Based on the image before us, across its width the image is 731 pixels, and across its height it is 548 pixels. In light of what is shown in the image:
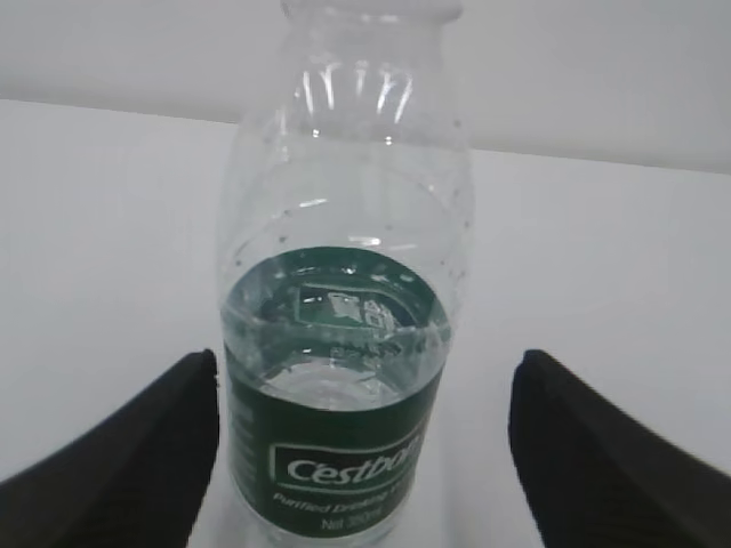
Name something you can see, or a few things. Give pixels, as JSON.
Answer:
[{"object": "Nongfu Spring water bottle", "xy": [344, 332]}]

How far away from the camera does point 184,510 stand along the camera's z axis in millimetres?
100

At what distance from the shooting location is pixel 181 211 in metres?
0.31

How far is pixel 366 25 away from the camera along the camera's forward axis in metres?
0.38

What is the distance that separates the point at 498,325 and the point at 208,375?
7.01 inches

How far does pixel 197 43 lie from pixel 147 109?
0.07m

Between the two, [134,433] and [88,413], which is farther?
[88,413]

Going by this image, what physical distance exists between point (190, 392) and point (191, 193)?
24.8 cm

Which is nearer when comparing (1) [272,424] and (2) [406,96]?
(1) [272,424]

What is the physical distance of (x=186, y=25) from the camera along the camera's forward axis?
38.7cm

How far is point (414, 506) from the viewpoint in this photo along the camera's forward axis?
0.19 meters

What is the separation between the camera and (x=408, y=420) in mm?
134

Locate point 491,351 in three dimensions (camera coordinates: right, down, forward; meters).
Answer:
(0.055, 0.043, 0.249)

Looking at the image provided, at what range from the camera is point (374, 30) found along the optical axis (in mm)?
386

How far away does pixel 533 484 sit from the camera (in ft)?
0.35

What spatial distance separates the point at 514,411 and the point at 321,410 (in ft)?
0.14

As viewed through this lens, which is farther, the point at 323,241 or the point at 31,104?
the point at 31,104

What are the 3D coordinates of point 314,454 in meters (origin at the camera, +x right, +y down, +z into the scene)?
(-0.013, 0.048, 0.133)
